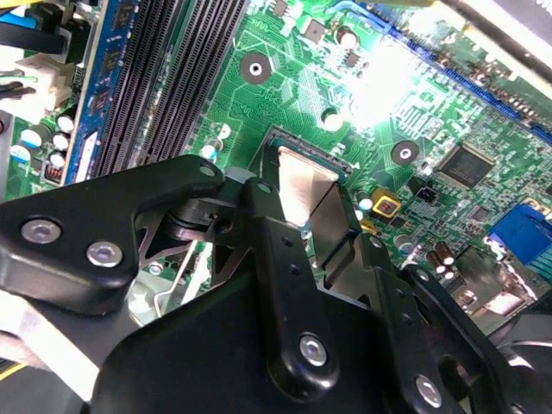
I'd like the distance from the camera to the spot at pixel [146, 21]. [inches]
Depth: 4.7 in.
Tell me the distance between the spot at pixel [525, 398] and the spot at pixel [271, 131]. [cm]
About 12.1 cm.
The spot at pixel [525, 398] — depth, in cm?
Close to 8.8 cm.
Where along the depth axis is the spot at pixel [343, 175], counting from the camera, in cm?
It's 15.6 cm away.
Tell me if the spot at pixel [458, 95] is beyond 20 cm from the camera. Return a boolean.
False
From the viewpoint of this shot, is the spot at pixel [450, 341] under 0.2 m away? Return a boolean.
True
